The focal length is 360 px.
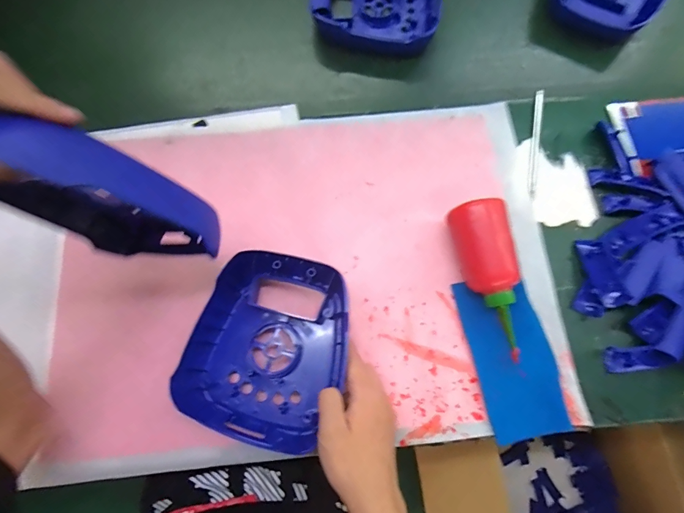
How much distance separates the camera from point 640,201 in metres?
0.442

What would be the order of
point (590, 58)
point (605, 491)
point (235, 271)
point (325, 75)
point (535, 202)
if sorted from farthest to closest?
point (605, 491) > point (590, 58) > point (325, 75) > point (535, 202) > point (235, 271)

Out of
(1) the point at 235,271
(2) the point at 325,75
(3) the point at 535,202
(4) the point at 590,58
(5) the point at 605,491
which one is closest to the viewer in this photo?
(1) the point at 235,271

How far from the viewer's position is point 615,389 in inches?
15.41

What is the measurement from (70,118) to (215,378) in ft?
0.887

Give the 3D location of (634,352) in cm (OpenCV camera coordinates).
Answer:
(31.8, 10.4, 39.1)

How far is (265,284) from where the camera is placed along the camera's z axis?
393 millimetres

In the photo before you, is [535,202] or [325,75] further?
[325,75]

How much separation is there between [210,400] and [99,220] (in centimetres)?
20.9

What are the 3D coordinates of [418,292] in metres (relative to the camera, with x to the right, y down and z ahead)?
(0.089, 0.042, 0.419)

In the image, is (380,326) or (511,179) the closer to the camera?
(380,326)

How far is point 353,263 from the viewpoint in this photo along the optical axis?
425 millimetres

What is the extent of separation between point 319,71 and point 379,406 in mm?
442

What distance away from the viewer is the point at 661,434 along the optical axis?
794 mm

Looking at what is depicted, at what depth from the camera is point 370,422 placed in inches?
11.77

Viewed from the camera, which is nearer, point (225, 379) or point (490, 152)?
point (225, 379)

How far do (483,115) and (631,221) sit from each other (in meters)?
0.222

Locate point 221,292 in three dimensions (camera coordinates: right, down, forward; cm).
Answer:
(-12.7, 3.8, 37.9)

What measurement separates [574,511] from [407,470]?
0.496 meters

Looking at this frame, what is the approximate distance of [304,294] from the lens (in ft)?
1.306

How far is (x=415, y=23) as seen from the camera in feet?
1.762

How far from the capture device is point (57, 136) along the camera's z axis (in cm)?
20.7

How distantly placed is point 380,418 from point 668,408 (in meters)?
0.325
